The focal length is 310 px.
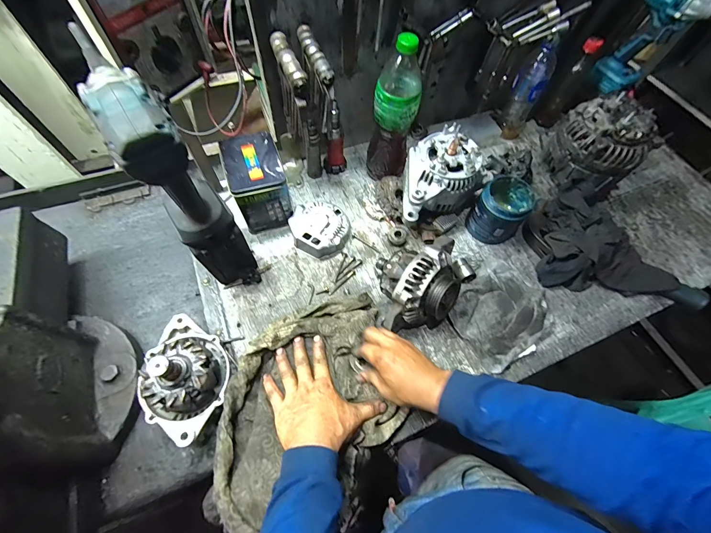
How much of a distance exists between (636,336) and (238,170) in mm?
1822

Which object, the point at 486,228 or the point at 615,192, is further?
the point at 615,192

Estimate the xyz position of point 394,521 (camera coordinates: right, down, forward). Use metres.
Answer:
(0.057, 0.373, 0.453)

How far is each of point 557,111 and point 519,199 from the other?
34.9cm

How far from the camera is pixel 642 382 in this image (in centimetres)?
146.5

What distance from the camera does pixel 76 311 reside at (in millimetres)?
540

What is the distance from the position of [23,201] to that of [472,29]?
92.7 cm

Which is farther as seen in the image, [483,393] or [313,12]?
[313,12]

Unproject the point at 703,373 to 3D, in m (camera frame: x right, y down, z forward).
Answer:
(1.423, 0.439, 1.269)

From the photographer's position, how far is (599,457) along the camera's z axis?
30.0cm

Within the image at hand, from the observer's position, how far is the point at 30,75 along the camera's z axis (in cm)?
76.2

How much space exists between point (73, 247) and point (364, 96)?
648 mm

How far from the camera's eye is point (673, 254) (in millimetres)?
638

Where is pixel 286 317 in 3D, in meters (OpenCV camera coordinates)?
(-0.118, 0.087, 0.530)

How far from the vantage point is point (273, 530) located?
0.980ft

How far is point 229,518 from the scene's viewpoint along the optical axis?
375mm

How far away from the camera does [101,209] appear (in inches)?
25.50

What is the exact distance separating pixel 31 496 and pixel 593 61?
1.21m

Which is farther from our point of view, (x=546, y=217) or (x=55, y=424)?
(x=546, y=217)

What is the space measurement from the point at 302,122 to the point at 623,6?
0.75 m

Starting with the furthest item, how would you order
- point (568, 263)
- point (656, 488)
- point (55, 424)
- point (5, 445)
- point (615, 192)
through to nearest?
point (615, 192), point (568, 263), point (55, 424), point (5, 445), point (656, 488)

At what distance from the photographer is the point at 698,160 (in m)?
1.24

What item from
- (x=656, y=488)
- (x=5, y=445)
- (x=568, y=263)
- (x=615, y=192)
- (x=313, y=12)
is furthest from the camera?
(x=615, y=192)
